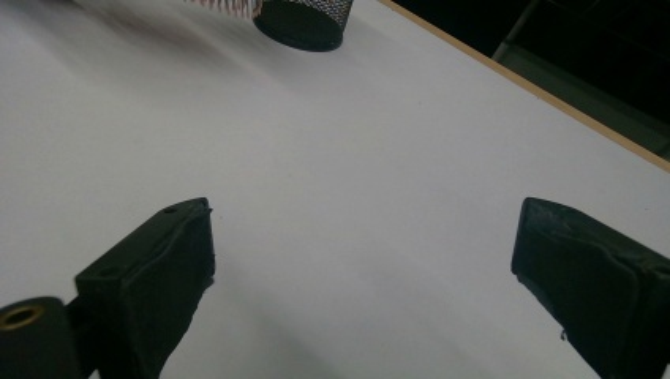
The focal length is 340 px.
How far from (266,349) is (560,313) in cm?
9.9

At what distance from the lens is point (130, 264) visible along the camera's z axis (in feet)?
0.196

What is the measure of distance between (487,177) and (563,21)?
1.555 meters

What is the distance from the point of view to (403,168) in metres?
0.225

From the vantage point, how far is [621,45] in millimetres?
1323

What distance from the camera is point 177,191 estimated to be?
16.4 centimetres

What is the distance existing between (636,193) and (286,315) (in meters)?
0.323

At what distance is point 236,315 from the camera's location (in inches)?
5.30

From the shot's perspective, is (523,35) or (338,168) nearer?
(338,168)

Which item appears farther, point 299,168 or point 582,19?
point 582,19

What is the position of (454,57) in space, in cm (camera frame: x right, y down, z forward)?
(13.4, -14.7, 38.2)

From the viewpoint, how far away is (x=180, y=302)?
73mm

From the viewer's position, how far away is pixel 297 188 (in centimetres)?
18.6

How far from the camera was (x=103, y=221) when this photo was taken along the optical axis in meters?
0.143

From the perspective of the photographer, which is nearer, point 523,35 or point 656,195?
point 656,195

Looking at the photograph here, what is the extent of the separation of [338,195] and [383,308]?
66 mm

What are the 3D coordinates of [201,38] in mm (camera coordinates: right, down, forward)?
(-100, -114, 258)
